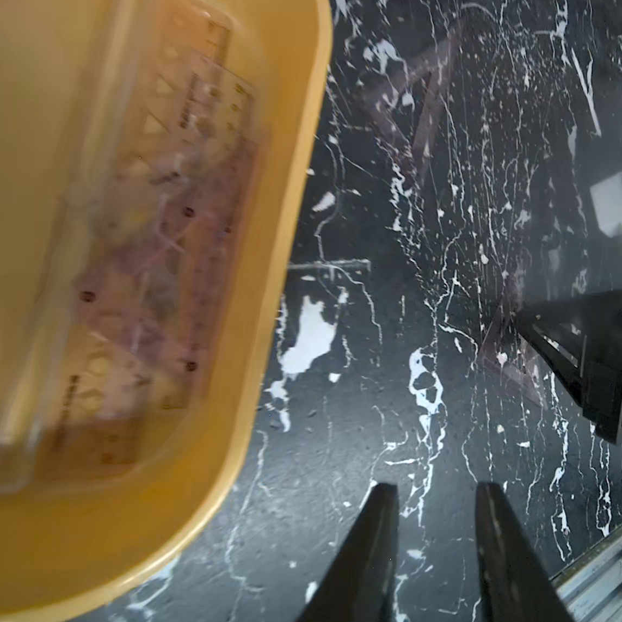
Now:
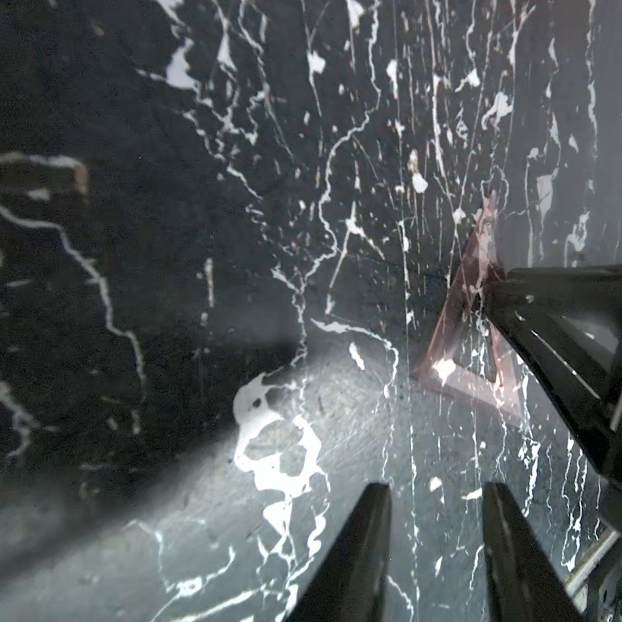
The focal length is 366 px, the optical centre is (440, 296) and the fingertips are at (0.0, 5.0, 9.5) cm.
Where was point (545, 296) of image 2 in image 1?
[553, 312]
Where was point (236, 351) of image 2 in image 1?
[411, 336]
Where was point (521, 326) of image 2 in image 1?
[537, 334]
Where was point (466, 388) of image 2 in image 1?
[514, 372]
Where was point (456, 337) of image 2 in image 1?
[506, 341]
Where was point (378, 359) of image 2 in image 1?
[468, 348]
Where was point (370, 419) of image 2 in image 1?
[465, 381]
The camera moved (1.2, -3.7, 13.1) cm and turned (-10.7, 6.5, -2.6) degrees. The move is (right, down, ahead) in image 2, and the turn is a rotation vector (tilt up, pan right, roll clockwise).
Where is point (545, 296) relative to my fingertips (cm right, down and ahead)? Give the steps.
Match in image 1: (553, 312)
Lens distortion: small
With the camera's turn undone = (553, 312) rotated by (10.7, -6.5, 2.6) degrees = (510, 248)
Parallax in y = 248 − 296 = -48 px
Pixels from centre = 248 − 296 = -48 px
Depth = (focal length × move down − pixels from centre × move ahead) ÷ parallax = (366 × (-3.7) − (-48) × 13.1) ÷ (-48) = (-1354.2 − (-628.8)) ÷ (-48) = -725.4 ÷ (-48) = 15.1 cm
Right of the camera = (x − centre x) × depth ÷ focal length = (545 − 440) × 15.1 ÷ 366 = 4.3 cm
Down from the camera = (y − centre y) × depth ÷ focal length = (296 − 296) × 15.1 ÷ 366 = 0.0 cm
Offset = (right, down, depth) − fingertips = (4.3, 0.0, 15.1) − (0.0, 5.0, 9.5) = (4.3, -5.0, 5.6) cm
Would closing now pinch that exact spot? no
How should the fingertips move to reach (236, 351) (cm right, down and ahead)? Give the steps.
Match in image 1: (411, 336)
Lens distortion: small
With the camera's turn undone = (411, 336) rotated by (10.7, -6.5, 2.6) degrees = (368, 265)
Parallax in x = 368 − 236 = 132 px
Pixels from centre = 368 − 440 = -72 px
Depth = (focal length × move right − pixels from centre × move ahead) ÷ parallax = (366 × 1.2 − (-72) × 13.1) ÷ 132 = (439.2 − (-943.2)) ÷ 132 = 1382.4 ÷ 132 = 10.5 cm
Right of the camera = (x − centre x) × depth ÷ focal length = (236 − 440) × 10.5 ÷ 366 = -5.9 cm
Down from the camera = (y − centre y) × depth ÷ focal length = (351 − 296) × 10.5 ÷ 366 = 1.6 cm
Offset = (right, down, depth) − fingertips = (-5.9, 1.6, 10.5) − (0.0, 5.0, 9.5) = (-5.9, -3.4, 1.0) cm
Would closing now pinch that exact spot? no
